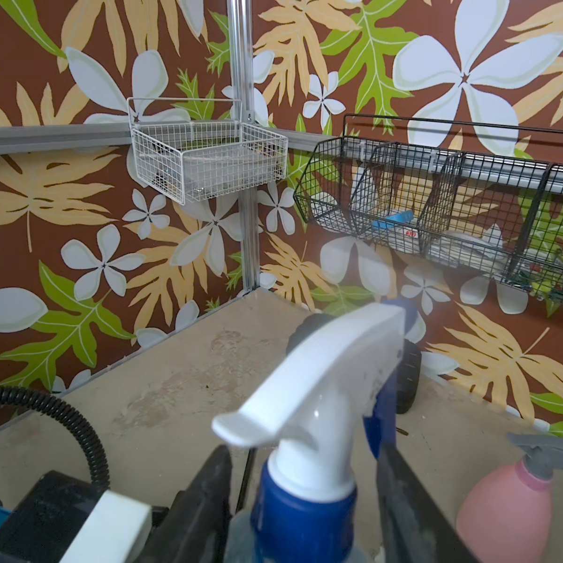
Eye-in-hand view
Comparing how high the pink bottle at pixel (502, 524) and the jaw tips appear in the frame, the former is lower.
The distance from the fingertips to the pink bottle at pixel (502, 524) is 16 inches.
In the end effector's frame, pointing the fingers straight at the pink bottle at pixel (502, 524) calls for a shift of 9 inches to the right and 12 inches down.
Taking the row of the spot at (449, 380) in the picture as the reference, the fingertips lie below it.
